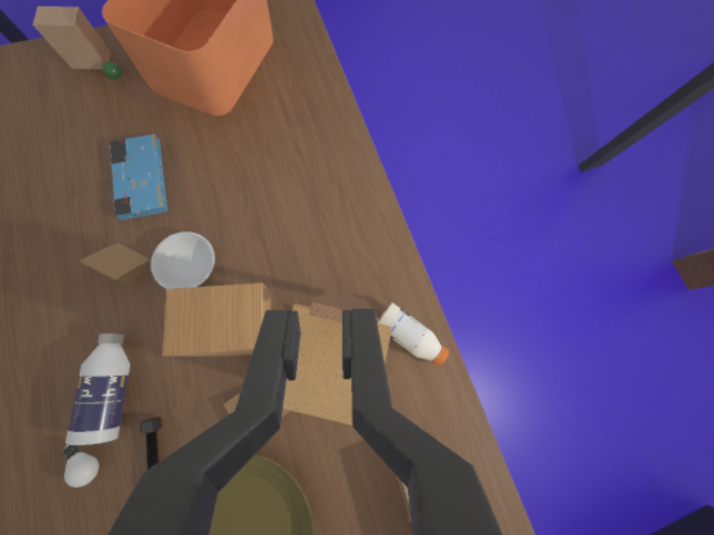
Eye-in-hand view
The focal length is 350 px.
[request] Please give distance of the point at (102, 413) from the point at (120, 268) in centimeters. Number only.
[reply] 20.4
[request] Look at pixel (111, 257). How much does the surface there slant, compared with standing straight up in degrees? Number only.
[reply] 47
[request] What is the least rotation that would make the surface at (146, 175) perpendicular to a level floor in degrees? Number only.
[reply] 90
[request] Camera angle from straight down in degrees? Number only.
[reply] 15
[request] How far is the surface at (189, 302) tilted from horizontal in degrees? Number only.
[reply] 0
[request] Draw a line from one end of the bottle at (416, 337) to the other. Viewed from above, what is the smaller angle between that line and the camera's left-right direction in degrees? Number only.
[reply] 36
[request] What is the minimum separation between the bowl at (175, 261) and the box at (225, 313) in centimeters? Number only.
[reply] 5.6
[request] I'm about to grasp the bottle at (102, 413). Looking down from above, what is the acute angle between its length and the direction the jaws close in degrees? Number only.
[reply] 89
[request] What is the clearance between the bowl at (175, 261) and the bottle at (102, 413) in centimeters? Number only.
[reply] 8.5
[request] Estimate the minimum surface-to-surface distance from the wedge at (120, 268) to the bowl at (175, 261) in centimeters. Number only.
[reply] 2.7
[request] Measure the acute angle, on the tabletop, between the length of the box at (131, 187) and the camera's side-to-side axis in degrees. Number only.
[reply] 76
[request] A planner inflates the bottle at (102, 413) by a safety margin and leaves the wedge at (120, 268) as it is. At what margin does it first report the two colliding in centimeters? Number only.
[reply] 7.7
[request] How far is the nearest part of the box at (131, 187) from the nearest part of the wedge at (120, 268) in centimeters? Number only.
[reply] 3.9
